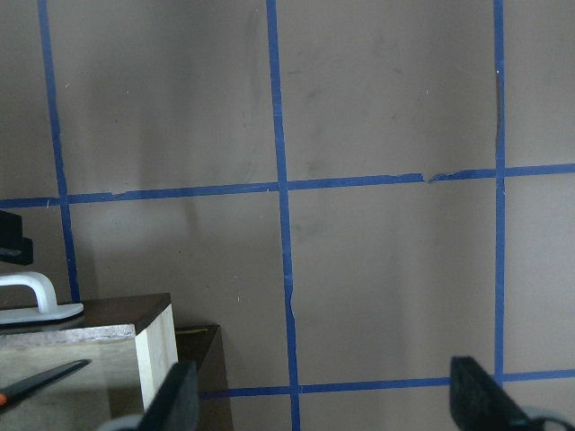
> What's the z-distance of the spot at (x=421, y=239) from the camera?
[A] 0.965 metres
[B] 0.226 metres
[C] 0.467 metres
C
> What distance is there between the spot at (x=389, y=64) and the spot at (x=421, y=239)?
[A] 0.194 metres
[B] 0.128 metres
A
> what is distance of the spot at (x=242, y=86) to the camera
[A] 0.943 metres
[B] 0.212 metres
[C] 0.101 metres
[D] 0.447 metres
D
